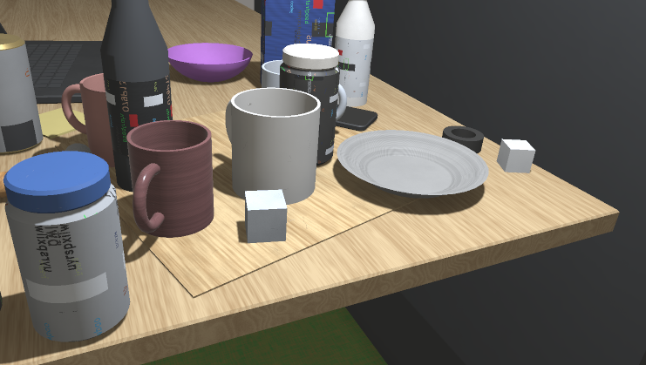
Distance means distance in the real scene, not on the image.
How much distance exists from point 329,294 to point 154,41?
0.899 feet

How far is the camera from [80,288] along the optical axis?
1.052ft

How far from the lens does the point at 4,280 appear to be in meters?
0.39

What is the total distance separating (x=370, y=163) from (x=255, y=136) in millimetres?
175

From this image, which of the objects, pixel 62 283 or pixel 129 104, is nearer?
pixel 62 283

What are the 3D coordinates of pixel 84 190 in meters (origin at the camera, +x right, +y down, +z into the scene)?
(-0.139, 0.005, 0.299)

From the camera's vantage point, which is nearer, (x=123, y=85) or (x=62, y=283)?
(x=62, y=283)

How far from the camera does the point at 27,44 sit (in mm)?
949

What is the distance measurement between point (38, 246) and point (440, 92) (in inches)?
34.89

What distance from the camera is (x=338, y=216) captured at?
0.50 metres

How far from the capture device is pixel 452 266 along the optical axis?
18.58 inches

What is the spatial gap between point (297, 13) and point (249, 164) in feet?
1.19

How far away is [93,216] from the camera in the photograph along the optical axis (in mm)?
308

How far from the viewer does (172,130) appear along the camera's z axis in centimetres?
47.8

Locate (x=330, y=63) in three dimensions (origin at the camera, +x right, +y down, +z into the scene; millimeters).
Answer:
(8, -127, 546)

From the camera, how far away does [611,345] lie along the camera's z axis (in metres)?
0.79
